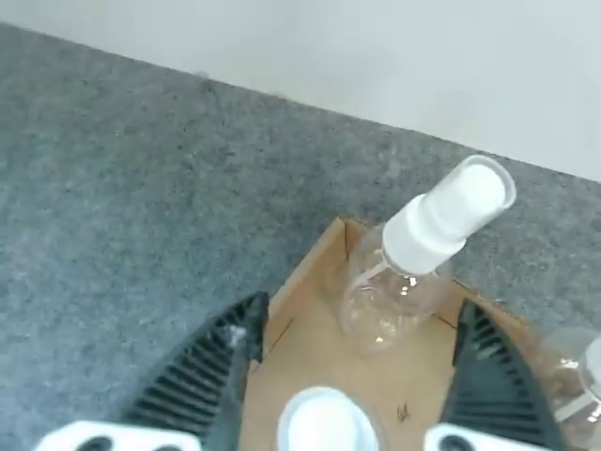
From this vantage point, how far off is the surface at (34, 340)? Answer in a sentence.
By my estimate, the surface at (34, 340) is 23.8 cm from the camera.
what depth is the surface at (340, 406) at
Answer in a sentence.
The range from the camera to the surface at (340, 406) is 8.9 cm.
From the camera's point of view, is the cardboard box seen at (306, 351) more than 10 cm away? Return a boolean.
true
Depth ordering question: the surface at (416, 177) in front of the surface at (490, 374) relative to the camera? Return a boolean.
false
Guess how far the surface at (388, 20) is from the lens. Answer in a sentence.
The distance from the camera to the surface at (388, 20) is 23.8 cm.
